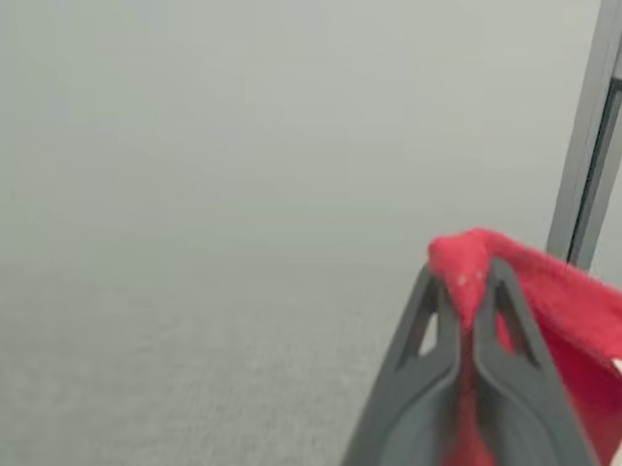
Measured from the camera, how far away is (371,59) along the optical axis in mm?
648

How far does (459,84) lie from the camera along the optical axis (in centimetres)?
64.3

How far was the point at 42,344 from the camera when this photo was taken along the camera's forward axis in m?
0.352

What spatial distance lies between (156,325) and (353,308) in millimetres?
108

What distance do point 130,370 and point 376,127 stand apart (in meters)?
0.423

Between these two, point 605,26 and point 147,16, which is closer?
point 605,26

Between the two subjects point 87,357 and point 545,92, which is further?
point 545,92

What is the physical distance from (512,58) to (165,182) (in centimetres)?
41.0

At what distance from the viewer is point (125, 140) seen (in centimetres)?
73.6

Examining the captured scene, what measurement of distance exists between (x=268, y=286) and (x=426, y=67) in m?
0.350

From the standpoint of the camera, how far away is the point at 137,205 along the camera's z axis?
76.9 centimetres

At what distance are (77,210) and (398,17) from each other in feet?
1.406

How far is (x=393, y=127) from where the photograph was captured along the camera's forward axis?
2.212 ft

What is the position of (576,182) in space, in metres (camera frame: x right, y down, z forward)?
(0.311, -0.062, 0.672)

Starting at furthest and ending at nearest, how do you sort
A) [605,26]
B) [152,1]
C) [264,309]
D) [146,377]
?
[152,1]
[605,26]
[264,309]
[146,377]

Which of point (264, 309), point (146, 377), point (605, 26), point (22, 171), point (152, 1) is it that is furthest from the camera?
point (22, 171)

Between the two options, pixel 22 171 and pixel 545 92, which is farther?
pixel 22 171

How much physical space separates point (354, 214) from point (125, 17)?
1.001 feet

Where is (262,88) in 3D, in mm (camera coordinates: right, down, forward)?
(-47, -154, 682)

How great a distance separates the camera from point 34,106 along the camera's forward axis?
2.422ft

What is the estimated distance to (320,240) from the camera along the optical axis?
2.452 feet

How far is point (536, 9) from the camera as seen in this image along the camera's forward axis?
23.51 inches

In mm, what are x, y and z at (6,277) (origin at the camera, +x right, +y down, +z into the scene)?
(-174, 26, 417)
